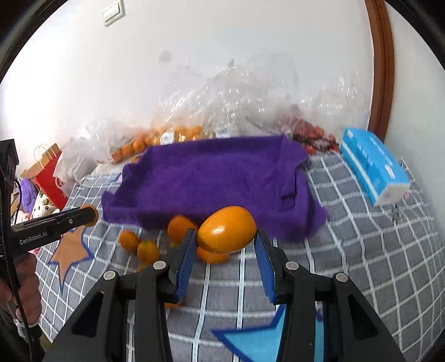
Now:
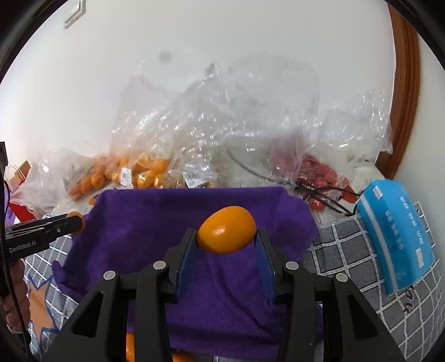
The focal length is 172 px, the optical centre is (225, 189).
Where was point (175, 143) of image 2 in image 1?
[206, 114]
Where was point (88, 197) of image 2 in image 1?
[128, 159]
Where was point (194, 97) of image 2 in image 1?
[222, 81]
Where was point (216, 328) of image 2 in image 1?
hidden
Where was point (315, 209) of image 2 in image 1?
[310, 152]
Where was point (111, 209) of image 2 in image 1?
[158, 159]
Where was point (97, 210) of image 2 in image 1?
[145, 159]
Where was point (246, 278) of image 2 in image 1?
[263, 185]
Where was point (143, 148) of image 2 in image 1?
[182, 117]
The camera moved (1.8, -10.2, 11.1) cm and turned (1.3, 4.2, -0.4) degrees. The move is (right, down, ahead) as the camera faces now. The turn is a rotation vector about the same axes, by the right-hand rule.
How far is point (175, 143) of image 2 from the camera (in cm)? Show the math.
Match in image 1: (206, 114)
Lens distortion: too large to triangulate
Depth by eye: about 29.1 cm
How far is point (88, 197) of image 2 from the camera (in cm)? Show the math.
Match in image 1: (128, 159)
Lens distortion: too large to triangulate
Depth by eye: about 32.2 cm
